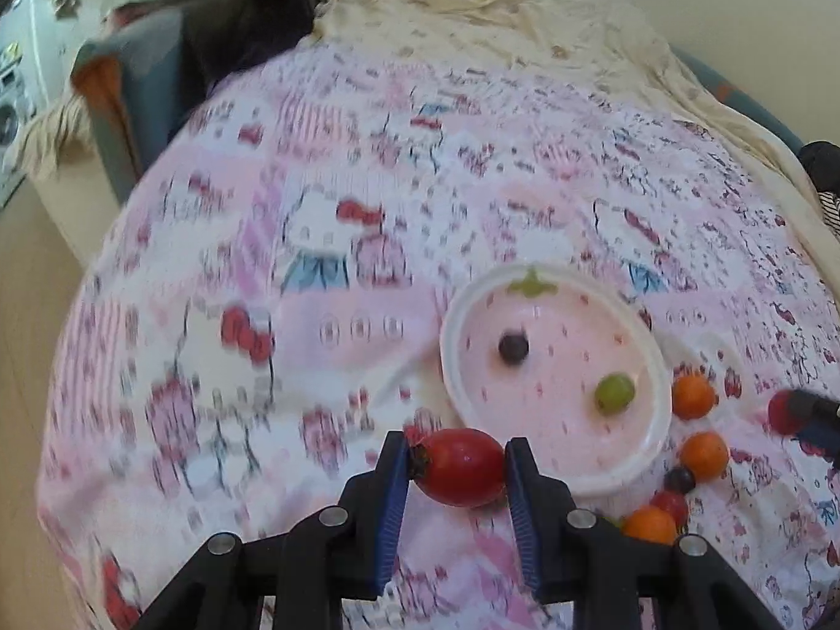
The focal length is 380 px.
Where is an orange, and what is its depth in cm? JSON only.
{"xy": [703, 451], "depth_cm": 25.0}
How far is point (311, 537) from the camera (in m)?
0.069
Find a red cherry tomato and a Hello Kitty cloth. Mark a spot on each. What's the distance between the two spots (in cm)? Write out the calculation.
Red cherry tomato: pixel (458, 465), depth ≈ 11.7 cm
Hello Kitty cloth: pixel (250, 335), depth ≈ 22.8 cm
Offset across the image ≈ 14.6 cm
Depth offset = 22.8 - 11.7 = 11.1 cm
Distance = √(offset across the image² + depth offset²) = √(14.6² + 11.1²) = 18.3 cm
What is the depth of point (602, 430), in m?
0.280
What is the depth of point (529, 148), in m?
0.446
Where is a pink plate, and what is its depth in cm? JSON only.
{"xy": [584, 335], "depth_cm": 32.5}
